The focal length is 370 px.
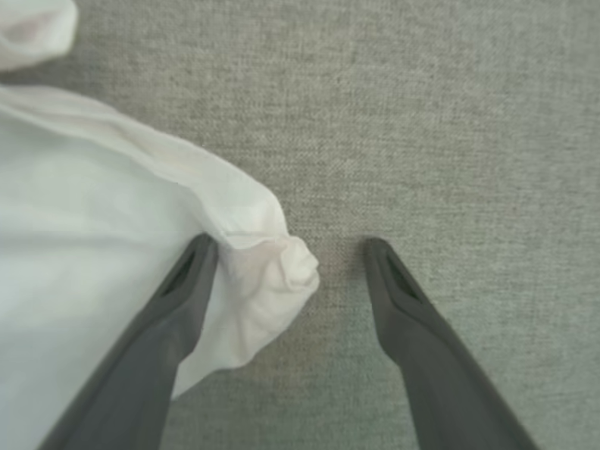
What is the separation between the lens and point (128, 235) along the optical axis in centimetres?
8.7

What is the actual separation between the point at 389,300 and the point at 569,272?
0.07m

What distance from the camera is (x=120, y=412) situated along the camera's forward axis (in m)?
0.06

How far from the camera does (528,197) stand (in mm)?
109

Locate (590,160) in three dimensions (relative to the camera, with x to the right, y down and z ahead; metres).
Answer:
(0.085, -0.019, 0.112)

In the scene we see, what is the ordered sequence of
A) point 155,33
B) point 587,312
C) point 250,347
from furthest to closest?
1. point 587,312
2. point 250,347
3. point 155,33

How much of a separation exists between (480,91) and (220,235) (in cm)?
7.7

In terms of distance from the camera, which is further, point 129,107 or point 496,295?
point 496,295

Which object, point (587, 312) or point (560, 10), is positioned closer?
point (560, 10)

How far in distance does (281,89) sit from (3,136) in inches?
2.42

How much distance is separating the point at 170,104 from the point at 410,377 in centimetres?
7.6

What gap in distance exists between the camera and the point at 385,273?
89mm

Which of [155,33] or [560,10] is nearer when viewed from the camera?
[155,33]

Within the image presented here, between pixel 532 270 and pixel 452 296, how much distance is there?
0.03 m

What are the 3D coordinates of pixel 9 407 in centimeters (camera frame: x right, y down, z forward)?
(-7.2, 4.5, 8.6)

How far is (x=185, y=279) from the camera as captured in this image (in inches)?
3.26

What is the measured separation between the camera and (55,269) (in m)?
0.08

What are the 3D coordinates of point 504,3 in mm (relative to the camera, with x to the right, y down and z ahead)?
(52, -57, 96)

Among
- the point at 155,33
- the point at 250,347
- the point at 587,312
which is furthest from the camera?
the point at 587,312

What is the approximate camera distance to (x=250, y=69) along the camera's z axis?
3.26 inches

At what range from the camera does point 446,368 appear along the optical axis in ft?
0.23

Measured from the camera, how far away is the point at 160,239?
8.9 cm

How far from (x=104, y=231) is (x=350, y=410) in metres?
0.09
